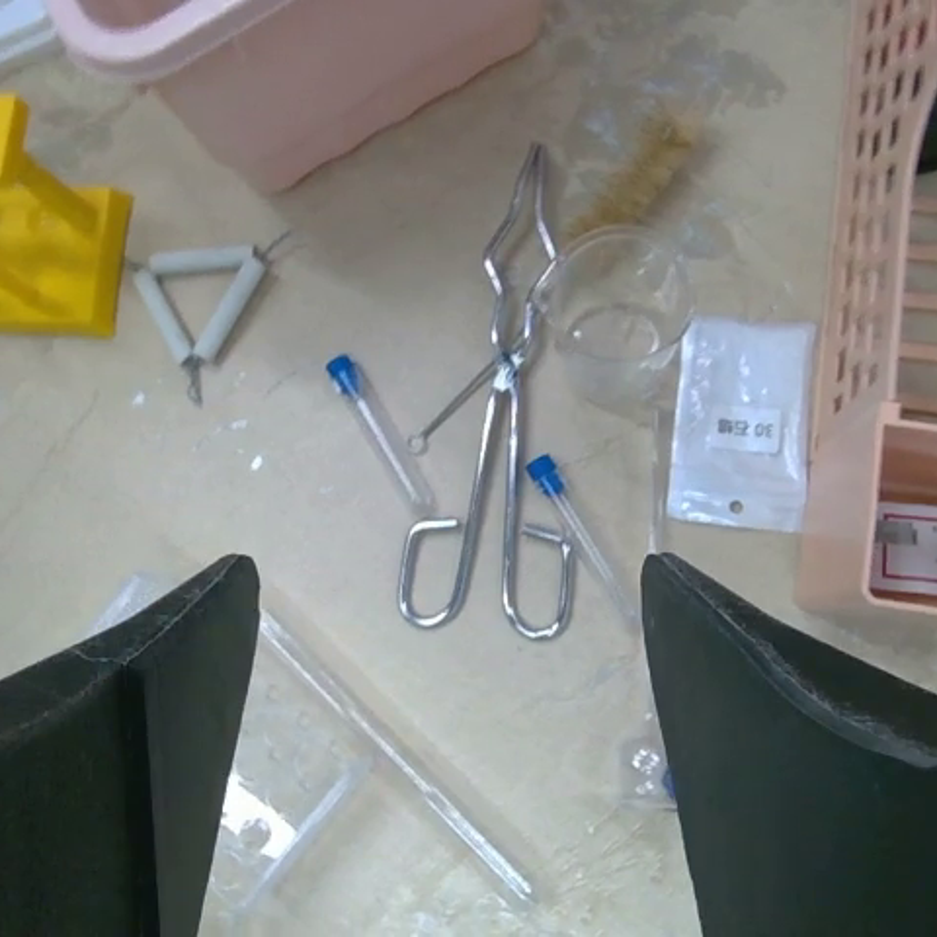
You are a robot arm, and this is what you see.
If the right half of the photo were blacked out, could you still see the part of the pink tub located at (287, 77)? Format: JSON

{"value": "yes"}

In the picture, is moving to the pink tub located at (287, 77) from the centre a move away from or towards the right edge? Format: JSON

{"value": "away from"}

